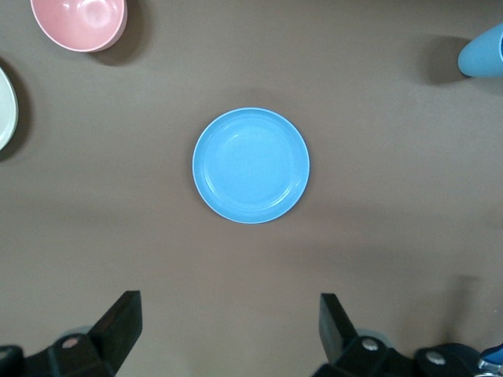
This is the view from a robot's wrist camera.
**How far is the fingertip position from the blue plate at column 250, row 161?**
It's 15.1 in.

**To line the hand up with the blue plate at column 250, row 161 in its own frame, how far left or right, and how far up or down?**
The gripper should go 0.3 in right and 2.6 in up.

